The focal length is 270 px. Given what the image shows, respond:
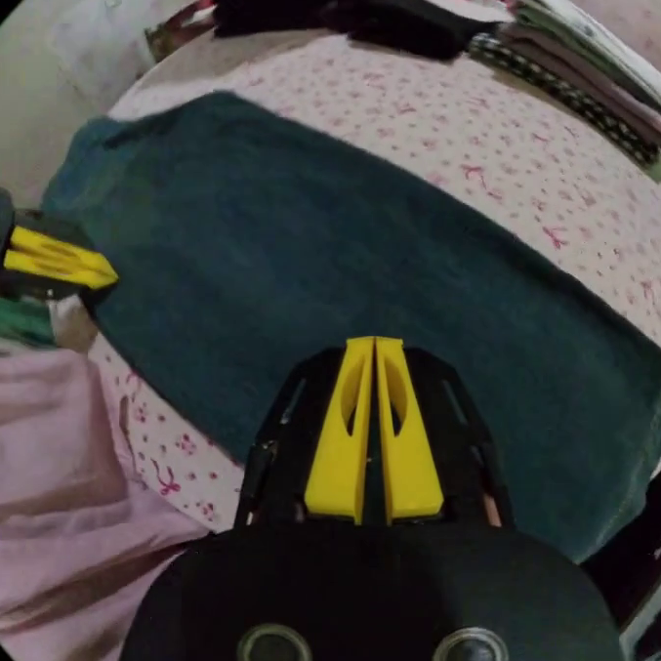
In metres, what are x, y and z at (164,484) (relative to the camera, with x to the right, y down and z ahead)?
(-0.195, 0.169, 0.252)

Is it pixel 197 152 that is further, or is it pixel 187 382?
pixel 197 152

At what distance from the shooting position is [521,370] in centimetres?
21.4

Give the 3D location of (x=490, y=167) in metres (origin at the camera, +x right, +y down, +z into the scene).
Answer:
(0.204, -0.221, 0.284)

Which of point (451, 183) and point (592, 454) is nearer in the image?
point (592, 454)

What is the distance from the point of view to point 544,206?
0.856 ft

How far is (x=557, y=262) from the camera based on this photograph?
9.58 inches

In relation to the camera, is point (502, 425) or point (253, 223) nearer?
point (502, 425)

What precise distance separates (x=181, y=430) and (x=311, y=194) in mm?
290

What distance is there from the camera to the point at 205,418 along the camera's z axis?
252 mm

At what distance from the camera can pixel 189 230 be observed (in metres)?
0.296

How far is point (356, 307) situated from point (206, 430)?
0.636 ft

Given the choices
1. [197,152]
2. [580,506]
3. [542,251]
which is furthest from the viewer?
[197,152]

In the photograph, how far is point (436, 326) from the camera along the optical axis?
237mm

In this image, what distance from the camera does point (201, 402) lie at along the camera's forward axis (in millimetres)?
251

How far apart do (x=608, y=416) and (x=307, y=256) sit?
0.367 m

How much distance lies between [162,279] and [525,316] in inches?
15.50

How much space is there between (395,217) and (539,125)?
363 millimetres

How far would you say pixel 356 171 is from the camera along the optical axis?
0.278 m

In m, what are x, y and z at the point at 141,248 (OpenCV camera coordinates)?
(-0.249, -0.106, 0.305)

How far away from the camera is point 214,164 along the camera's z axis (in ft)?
1.021

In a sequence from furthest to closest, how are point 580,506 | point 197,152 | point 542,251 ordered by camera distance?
point 197,152, point 542,251, point 580,506

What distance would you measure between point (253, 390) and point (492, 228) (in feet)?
0.952
